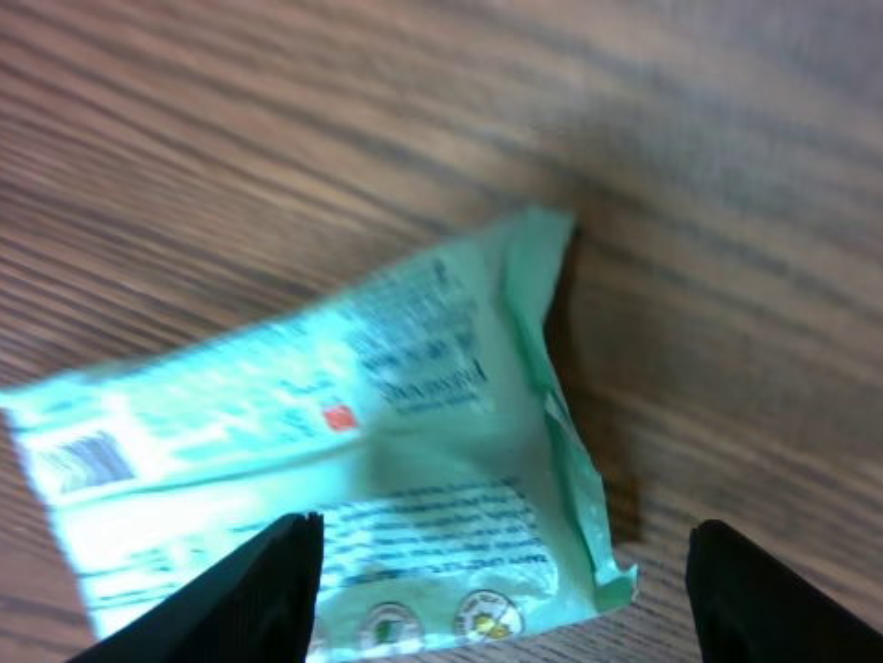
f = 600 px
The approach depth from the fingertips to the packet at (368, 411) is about 2 cm.
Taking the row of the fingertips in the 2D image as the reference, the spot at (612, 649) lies below it.
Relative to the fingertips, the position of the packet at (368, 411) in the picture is higher.
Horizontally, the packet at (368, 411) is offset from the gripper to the left.
